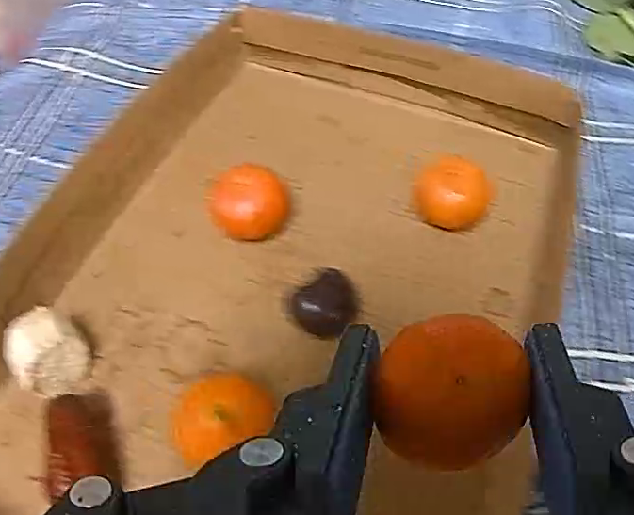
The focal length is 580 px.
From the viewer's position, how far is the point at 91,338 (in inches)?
9.10

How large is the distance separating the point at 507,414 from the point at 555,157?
22.3 cm

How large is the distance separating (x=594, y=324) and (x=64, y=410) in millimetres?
215

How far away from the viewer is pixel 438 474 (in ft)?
0.638

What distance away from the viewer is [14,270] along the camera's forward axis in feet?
0.720

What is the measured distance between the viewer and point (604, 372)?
21.5 centimetres

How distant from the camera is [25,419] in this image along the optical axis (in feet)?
0.689

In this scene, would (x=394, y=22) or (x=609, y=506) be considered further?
(x=394, y=22)

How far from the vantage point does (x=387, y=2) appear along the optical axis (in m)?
0.384

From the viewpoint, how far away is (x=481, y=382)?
9.9 centimetres

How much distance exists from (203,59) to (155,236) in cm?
10.7

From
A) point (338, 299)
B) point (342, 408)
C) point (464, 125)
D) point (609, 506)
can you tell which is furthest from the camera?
point (464, 125)

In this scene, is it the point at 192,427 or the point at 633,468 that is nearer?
the point at 633,468

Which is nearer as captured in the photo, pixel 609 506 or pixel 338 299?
pixel 609 506

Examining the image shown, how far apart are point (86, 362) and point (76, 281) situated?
46 mm

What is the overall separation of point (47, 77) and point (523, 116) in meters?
0.289

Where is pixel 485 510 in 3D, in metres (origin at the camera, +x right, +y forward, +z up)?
(0.054, 0.185, -0.091)

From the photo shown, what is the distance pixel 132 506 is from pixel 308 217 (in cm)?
19.7

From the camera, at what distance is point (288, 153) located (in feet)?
0.955

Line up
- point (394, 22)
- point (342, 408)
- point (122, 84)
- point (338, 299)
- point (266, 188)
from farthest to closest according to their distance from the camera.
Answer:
point (394, 22), point (122, 84), point (266, 188), point (338, 299), point (342, 408)

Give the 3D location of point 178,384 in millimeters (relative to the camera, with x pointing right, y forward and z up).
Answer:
(-55, 218, -49)

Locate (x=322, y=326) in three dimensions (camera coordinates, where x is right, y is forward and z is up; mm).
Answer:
(2, 217, -26)

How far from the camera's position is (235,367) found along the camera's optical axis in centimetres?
22.2
